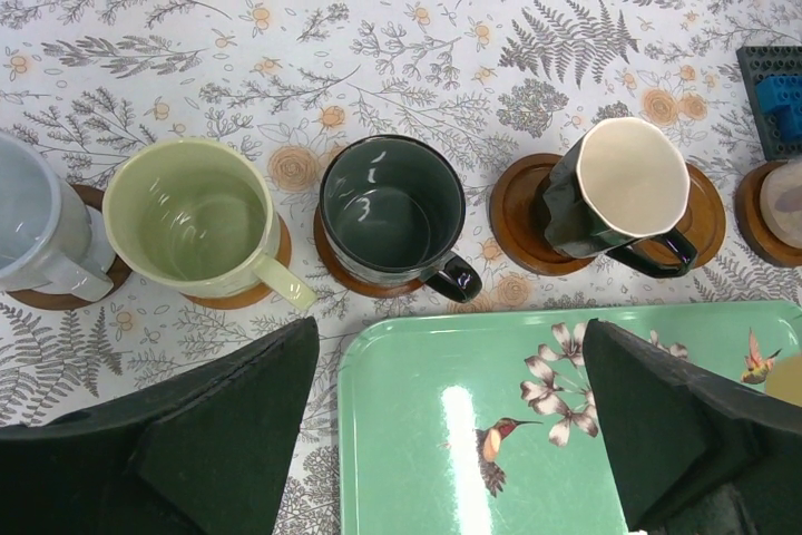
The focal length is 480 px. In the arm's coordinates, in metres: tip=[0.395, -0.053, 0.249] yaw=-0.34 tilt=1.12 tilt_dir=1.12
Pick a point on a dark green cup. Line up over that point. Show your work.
Dark green cup: pixel (390, 188)
Going straight down, the gripper lands at: (383, 364)
Error right in the picture ≈ -0.001 m
Error up in the picture ≈ 0.135 m
Picture right, in the arm's axes = (cos(yaw), sin(yaw)) = (cos(-0.34), sin(-0.34)) = (0.943, -0.333)
Picture up, in the arm's axes = (-sin(yaw), cos(yaw)) = (0.333, 0.943)
Move = error right × picture right + error up × picture up = -0.001 × (0.943, -0.333) + 0.135 × (0.333, 0.943) = (0.044, 0.128) m
Target = tip + move = (0.395, -0.053) + (0.044, 0.128) = (0.439, 0.075) m
Distance to move = √(0.044² + 0.128²) = 0.135 m
Lined up already (within 0.02 m)? 0.135 ≥ 0.02, so no
